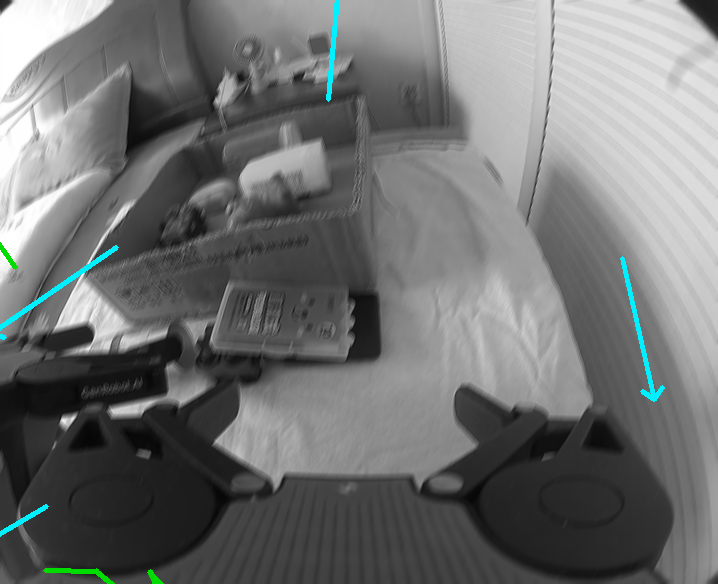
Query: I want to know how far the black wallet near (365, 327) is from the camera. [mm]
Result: approximately 229 millimetres
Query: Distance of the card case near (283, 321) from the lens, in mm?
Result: approximately 213 millimetres
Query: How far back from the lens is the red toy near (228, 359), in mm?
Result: approximately 212 millimetres
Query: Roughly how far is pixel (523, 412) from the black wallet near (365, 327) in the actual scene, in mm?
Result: approximately 152 millimetres
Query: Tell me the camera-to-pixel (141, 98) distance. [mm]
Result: approximately 849 millimetres
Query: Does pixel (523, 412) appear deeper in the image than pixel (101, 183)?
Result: no
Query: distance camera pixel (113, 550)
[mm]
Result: approximately 31 millimetres
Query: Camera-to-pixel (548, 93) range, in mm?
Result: approximately 383 millimetres
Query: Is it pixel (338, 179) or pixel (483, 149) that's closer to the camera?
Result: pixel (338, 179)
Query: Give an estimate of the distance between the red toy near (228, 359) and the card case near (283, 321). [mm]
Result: approximately 46 millimetres
